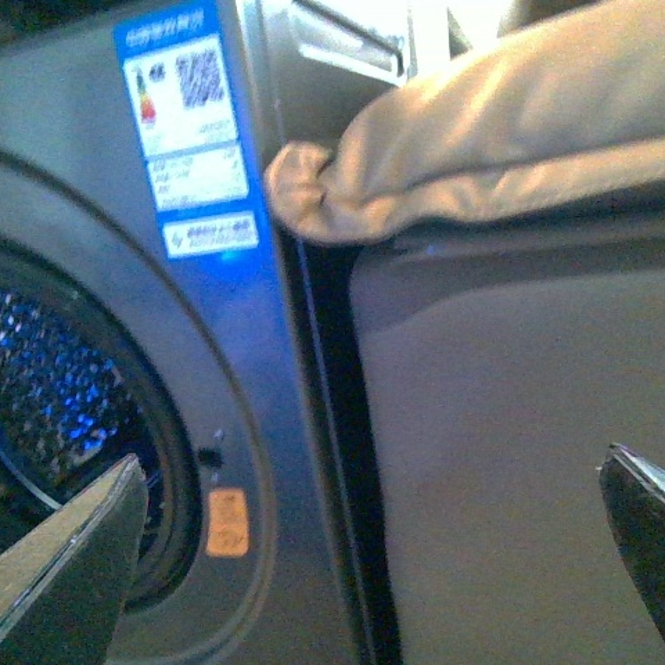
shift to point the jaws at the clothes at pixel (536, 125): right: 9.7 cm, up: 2.7 cm
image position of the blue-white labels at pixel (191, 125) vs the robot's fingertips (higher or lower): higher
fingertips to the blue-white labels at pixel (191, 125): 25.6 cm
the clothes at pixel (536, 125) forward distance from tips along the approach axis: 20.1 cm
